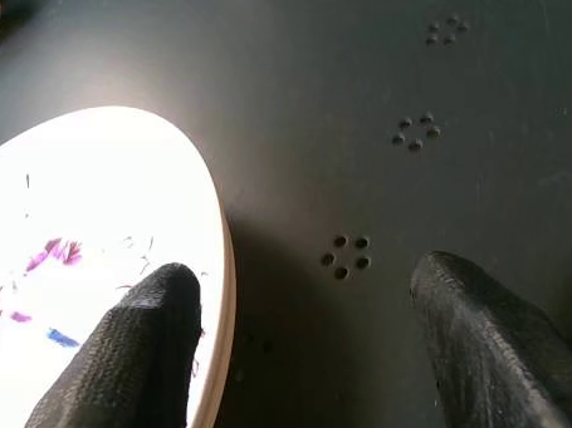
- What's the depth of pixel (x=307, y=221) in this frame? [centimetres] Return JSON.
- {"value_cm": 19.0}
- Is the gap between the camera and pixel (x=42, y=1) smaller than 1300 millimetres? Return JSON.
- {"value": true}
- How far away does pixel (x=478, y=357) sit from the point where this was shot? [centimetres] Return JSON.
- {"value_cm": 7.3}
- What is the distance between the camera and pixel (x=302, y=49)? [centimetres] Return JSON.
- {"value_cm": 25.8}
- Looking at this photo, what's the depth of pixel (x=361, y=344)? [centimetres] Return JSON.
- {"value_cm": 15.2}
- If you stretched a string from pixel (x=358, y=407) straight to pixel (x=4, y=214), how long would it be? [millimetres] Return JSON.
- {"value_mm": 182}
